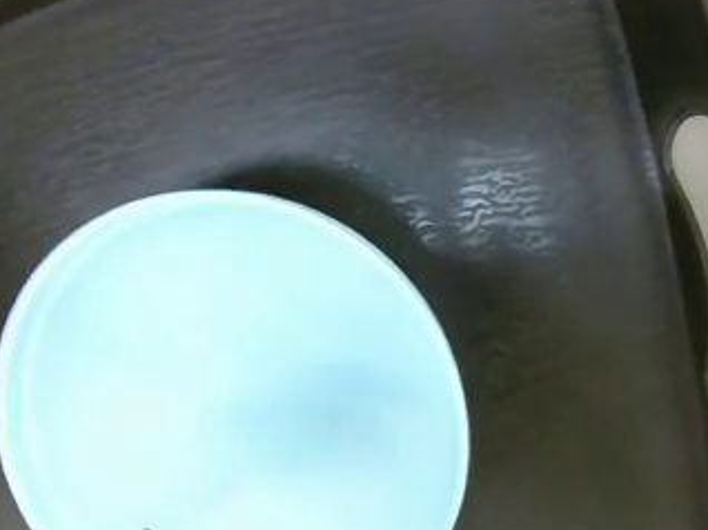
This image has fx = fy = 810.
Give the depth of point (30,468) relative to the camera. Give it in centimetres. It's roughly 18.4 cm from the lens.
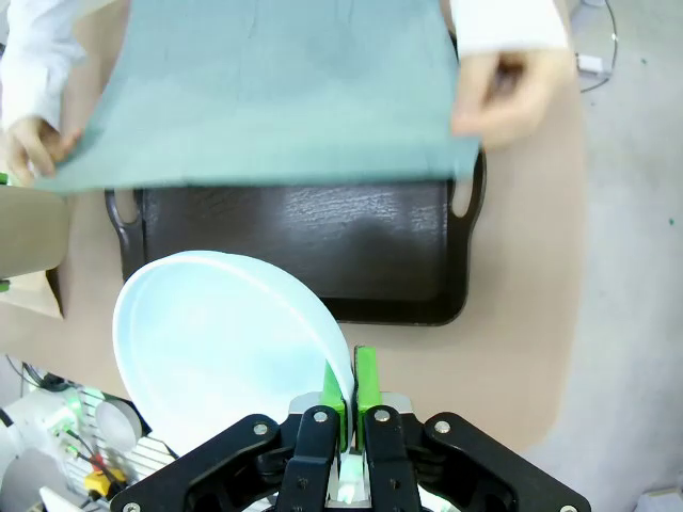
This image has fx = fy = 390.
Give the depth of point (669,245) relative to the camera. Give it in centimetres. It's roughly 104.9 cm from the lens.
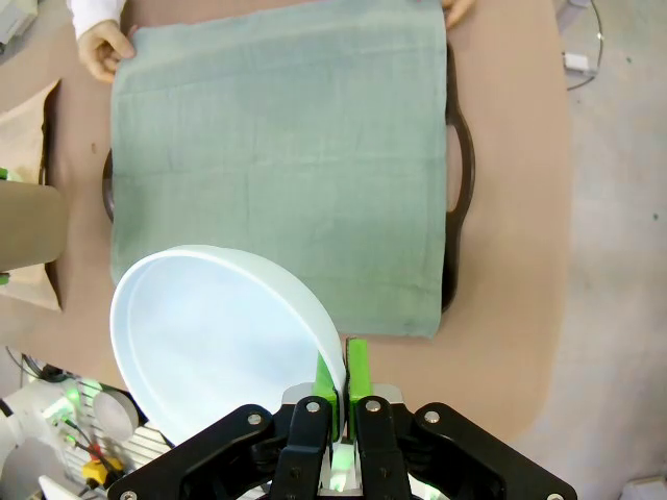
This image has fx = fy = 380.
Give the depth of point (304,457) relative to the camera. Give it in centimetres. It's roughly 8.5 cm from the lens.
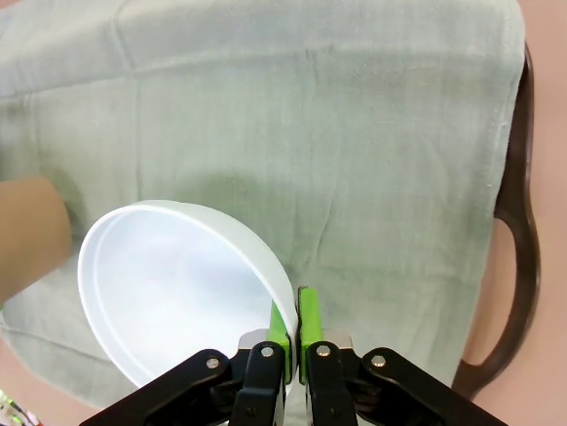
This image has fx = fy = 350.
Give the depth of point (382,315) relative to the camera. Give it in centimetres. It's roughly 18.7 cm from the lens.
